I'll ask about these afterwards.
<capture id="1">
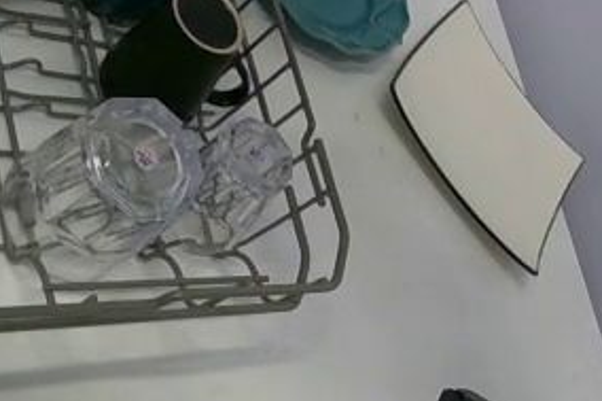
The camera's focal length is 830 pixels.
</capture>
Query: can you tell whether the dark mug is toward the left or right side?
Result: Left.
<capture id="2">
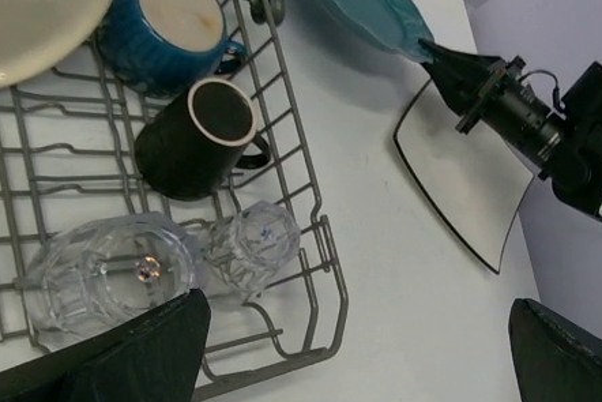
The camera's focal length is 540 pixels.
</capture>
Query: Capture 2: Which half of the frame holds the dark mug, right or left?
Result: Left.
